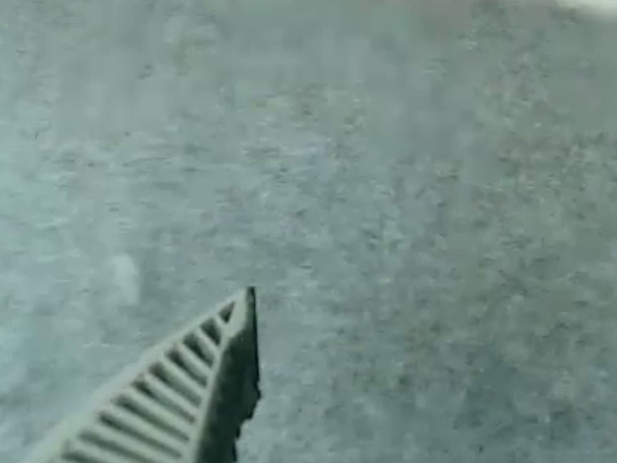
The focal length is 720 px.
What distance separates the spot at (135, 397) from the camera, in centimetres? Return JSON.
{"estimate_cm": 9.9}
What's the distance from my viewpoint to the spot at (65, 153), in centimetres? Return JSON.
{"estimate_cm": 32.2}
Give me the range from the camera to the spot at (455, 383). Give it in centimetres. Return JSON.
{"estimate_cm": 28.2}
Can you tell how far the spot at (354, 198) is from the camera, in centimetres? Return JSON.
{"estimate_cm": 31.8}
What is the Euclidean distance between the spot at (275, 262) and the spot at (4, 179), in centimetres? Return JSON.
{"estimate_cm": 12.1}
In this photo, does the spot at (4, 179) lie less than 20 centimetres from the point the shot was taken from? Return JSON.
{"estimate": false}
